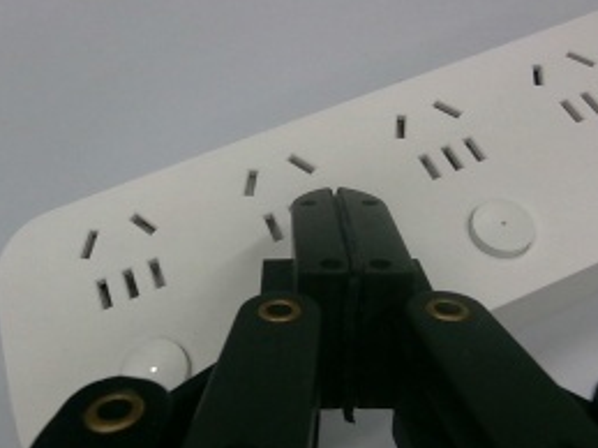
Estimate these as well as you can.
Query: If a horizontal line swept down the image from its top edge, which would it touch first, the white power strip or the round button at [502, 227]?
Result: the white power strip
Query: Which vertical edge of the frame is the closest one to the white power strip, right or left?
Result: right
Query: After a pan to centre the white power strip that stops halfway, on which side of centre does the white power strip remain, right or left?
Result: right
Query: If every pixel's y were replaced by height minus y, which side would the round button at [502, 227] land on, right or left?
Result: right
